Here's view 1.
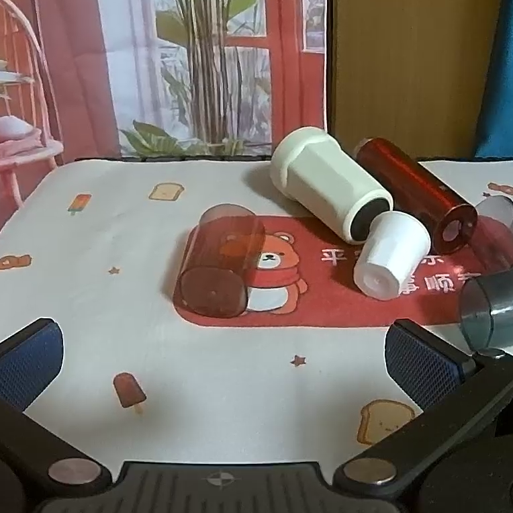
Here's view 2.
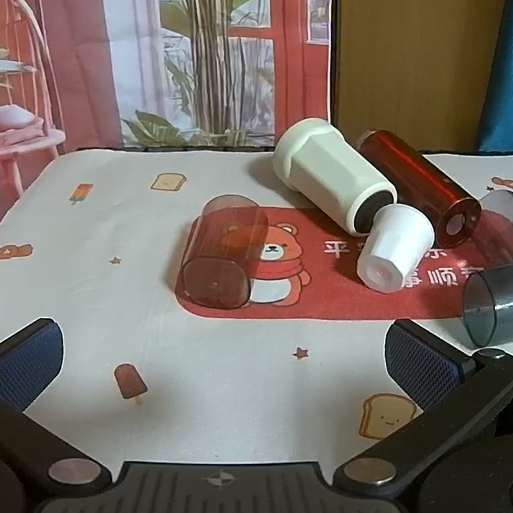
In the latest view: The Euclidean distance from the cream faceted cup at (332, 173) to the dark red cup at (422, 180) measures 10.7 cm.
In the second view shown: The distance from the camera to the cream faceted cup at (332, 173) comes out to 51.8 cm.
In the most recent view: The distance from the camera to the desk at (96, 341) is 41.8 cm.
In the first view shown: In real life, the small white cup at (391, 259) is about 8.4 cm long.
